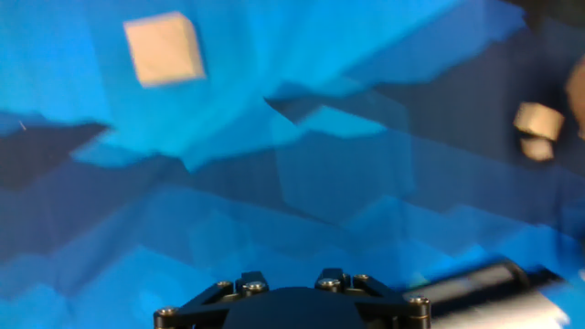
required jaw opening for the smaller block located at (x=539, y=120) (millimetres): 33
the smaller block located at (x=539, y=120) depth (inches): 19.2
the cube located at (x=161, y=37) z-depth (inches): 16.6
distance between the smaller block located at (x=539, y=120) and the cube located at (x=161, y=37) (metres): 0.435
